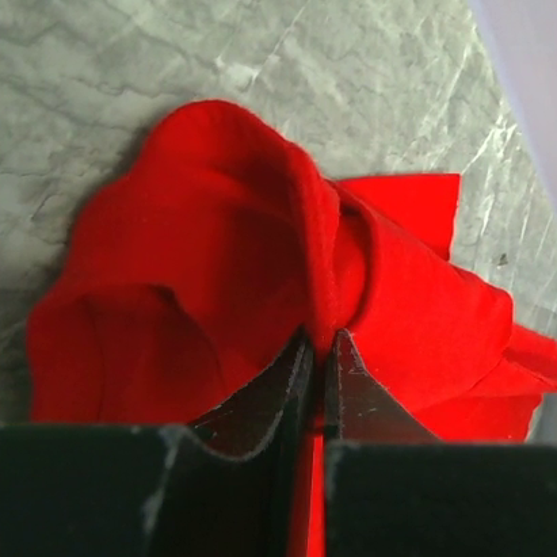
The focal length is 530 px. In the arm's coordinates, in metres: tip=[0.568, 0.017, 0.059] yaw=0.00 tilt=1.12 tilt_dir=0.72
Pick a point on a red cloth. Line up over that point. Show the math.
Red cloth: at (222, 244)
Going straight down, the gripper lands at: (272, 324)
Gap right in the image ≈ -0.010 m
Gap up in the image ≈ 0.024 m
Image right, in the arm's axes = (cos(yaw), sin(yaw)) = (cos(0.00), sin(0.00)) = (1.000, 0.000)
Image up, in the arm's axes = (-sin(yaw), cos(yaw)) = (0.000, 1.000)
Move = gap right · image right + gap up · image up = -0.010 · (1.000, 0.000) + 0.024 · (0.000, 1.000) = (-0.010, 0.024) m
New position = tip + move = (0.568, 0.017) + (-0.010, 0.024) = (0.558, 0.041) m
Distance to move = √((-0.010)² + 0.024²) = 0.026 m
Lined up already (within 0.02 m)? 0.026 ≥ 0.02, so no
